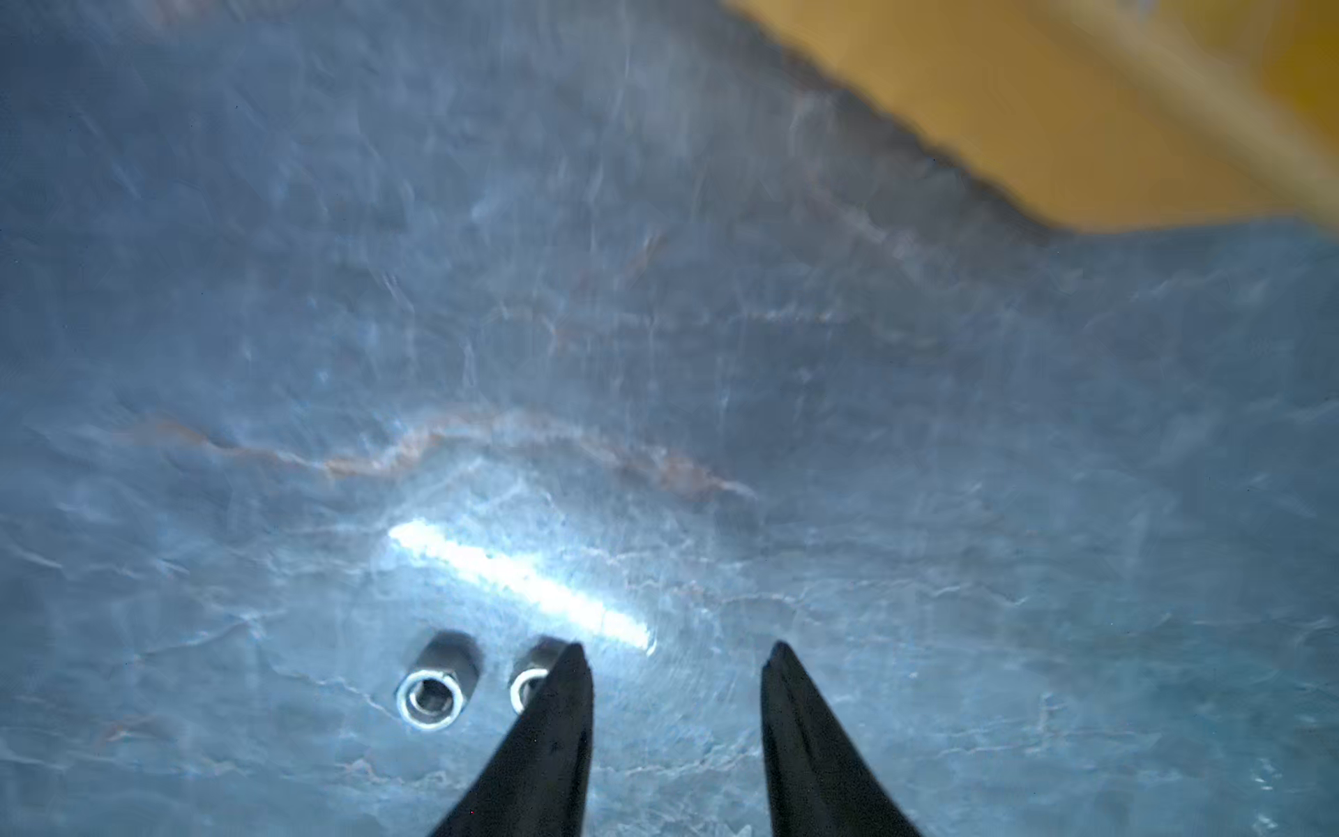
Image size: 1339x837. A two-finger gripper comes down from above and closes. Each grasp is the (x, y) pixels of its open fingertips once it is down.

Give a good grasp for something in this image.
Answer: [[372, 656], [501, 718]]

